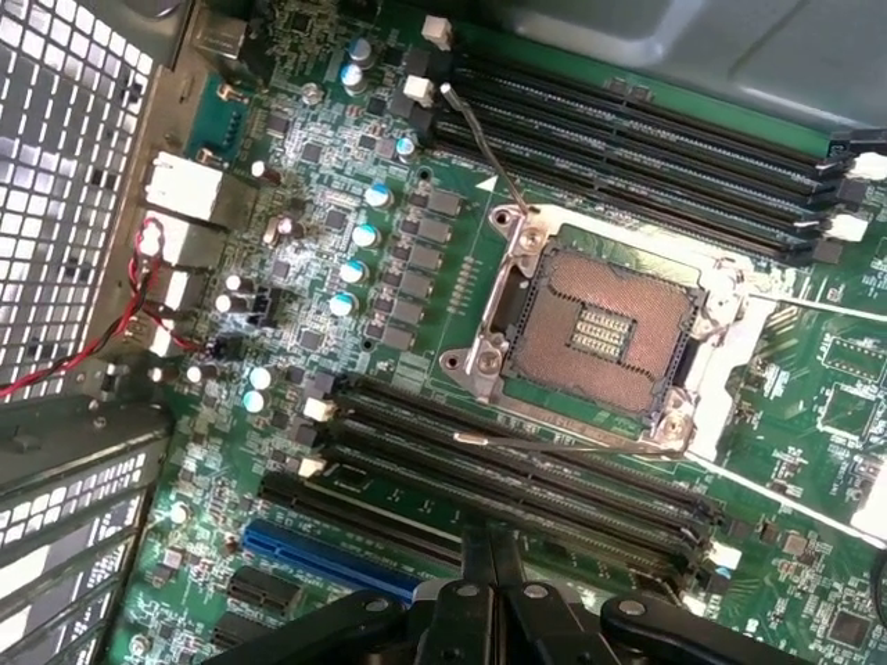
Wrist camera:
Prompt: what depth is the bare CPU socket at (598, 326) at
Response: 20 centimetres

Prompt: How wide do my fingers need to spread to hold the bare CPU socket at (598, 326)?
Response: 6 centimetres

